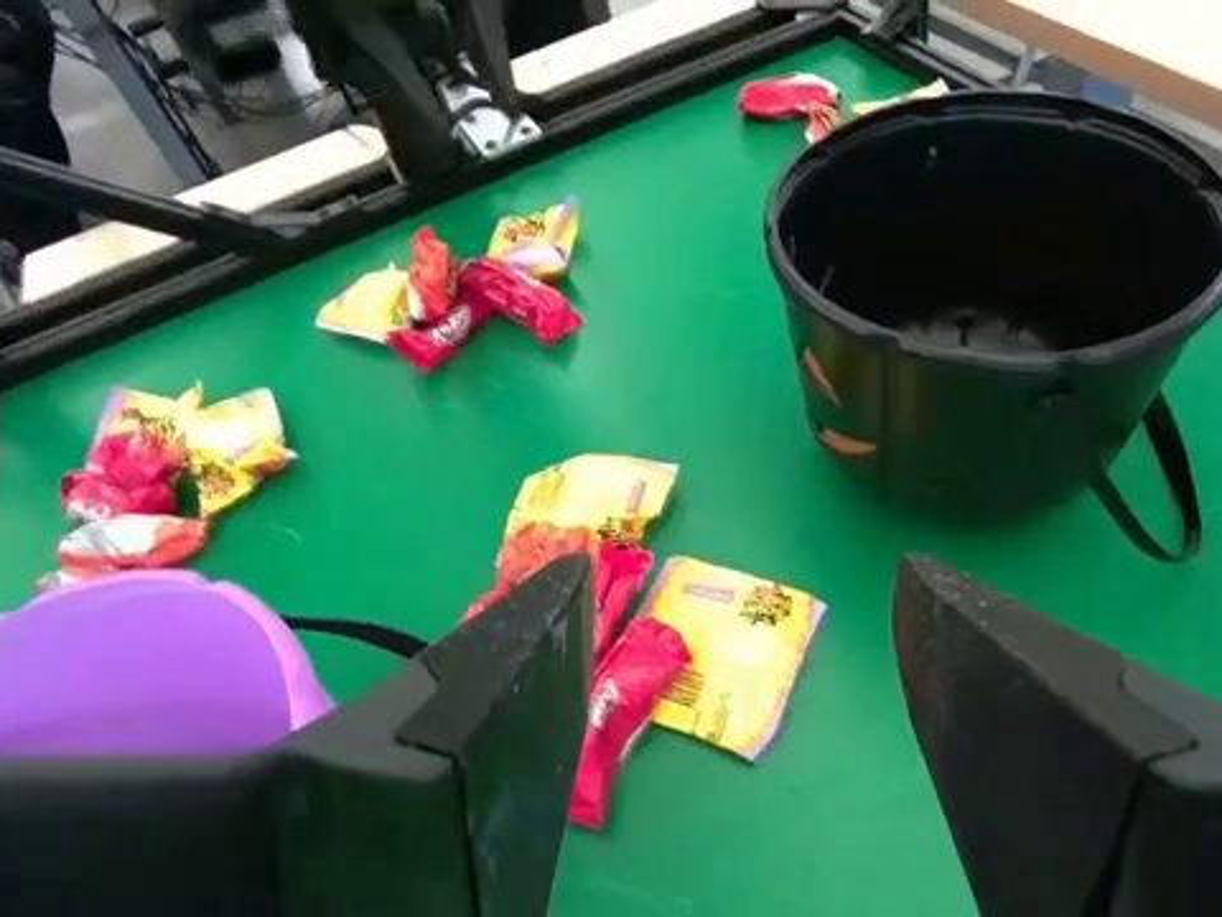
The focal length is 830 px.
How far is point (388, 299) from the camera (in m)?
0.553
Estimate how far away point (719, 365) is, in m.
0.482
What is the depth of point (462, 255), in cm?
59.7
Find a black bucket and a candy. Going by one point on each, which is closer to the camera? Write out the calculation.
Black bucket: at (1009, 238), depth: about 41.1 cm
Candy: at (500, 289), depth: about 52.4 cm
Comparison: 41.1 < 52.4
Closer to the camera: black bucket
